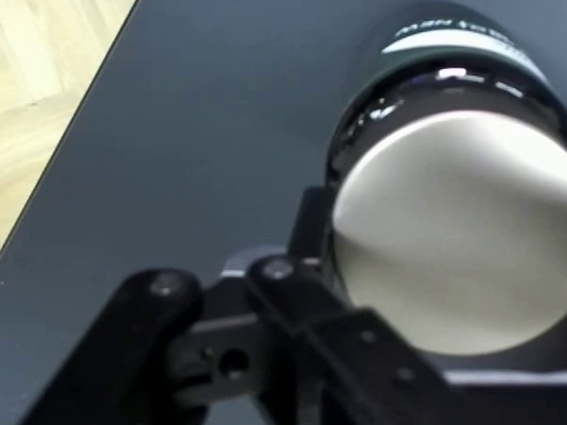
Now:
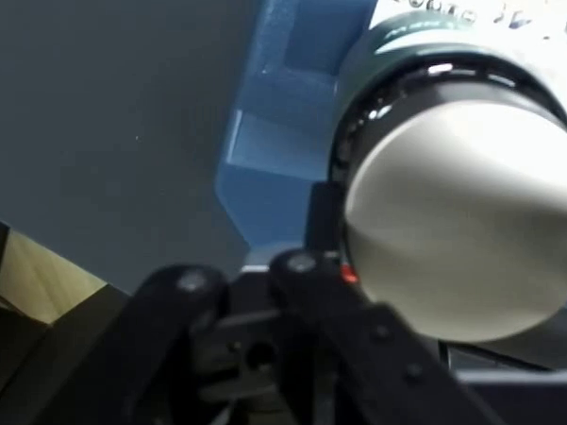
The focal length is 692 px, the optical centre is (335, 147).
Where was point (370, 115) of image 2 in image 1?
moved
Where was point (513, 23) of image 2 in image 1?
out of view
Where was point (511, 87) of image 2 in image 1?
moved
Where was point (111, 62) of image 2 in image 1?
out of view
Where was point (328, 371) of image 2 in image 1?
on the gripper
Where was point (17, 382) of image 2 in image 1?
out of view
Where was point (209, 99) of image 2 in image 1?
out of view
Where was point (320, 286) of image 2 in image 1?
on the gripper
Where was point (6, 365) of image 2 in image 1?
out of view
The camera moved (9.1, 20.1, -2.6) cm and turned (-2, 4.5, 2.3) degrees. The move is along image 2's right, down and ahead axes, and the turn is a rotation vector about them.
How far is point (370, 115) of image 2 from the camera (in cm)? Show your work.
Match in image 1: it moved, so can't triangulate
Depth: about 15.9 cm
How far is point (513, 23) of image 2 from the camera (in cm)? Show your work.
Match in image 1: out of view, so can't triangulate
Depth: about 24.4 cm
